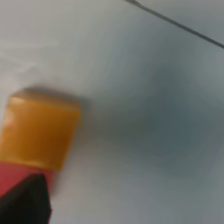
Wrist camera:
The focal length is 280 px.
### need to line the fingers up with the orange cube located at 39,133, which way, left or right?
Left.

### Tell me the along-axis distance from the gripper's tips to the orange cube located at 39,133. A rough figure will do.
55mm.

